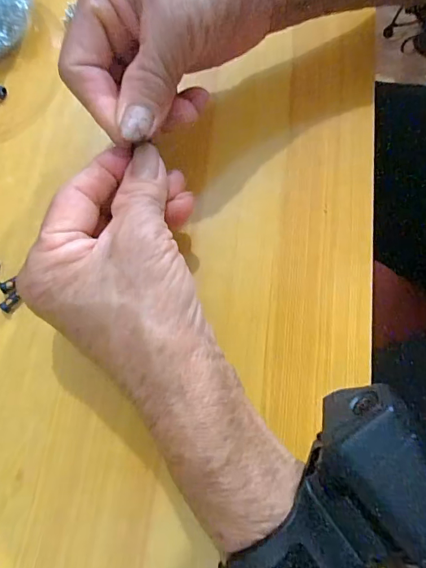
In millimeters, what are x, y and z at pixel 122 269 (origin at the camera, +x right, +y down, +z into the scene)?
(-35, -6, 152)

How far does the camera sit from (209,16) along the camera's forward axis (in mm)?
161

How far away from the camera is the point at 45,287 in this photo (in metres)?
0.156

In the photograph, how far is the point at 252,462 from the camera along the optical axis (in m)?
0.157

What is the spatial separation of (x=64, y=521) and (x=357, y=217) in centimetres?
22.1

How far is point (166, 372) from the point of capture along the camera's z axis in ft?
0.487

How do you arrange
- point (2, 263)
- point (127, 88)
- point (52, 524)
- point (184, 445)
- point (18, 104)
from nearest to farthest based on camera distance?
1. point (184, 445)
2. point (127, 88)
3. point (52, 524)
4. point (2, 263)
5. point (18, 104)

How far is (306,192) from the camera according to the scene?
24.1 cm

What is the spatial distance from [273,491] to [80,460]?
9.9 centimetres

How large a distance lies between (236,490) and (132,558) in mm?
84

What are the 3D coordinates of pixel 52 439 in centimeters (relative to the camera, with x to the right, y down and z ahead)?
(-8.2, 7.8, 20.4)

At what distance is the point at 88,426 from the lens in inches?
8.15

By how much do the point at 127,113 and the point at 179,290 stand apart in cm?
8.4

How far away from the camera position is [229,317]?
0.223 meters

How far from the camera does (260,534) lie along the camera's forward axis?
0.149 meters

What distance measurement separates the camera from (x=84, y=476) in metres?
0.202

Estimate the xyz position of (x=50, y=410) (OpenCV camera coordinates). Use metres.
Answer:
(-0.084, 0.064, 0.207)

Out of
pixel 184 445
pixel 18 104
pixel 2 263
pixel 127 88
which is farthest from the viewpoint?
pixel 18 104

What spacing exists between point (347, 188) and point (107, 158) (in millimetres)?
145

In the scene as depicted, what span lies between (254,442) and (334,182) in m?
0.158

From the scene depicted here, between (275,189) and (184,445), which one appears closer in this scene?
(184,445)

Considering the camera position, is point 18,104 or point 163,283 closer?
point 163,283
